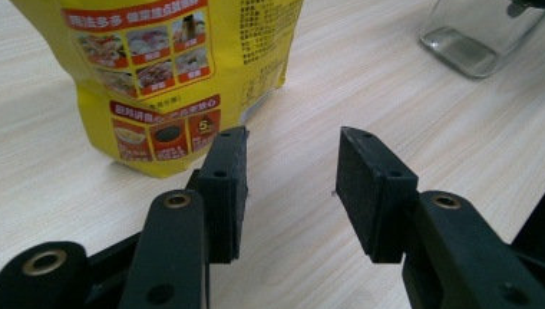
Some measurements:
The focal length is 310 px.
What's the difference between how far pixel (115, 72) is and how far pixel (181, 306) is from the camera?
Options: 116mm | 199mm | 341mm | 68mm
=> 68mm
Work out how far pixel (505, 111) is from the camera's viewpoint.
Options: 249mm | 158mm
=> 249mm
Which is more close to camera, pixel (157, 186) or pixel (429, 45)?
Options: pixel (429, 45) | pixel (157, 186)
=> pixel (157, 186)
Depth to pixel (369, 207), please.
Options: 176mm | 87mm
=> 87mm
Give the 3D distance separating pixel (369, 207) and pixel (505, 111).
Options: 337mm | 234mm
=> 234mm
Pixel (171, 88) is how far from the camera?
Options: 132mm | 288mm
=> 132mm
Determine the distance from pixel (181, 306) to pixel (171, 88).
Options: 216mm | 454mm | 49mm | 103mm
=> 103mm
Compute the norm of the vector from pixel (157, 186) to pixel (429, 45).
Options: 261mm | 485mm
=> 261mm
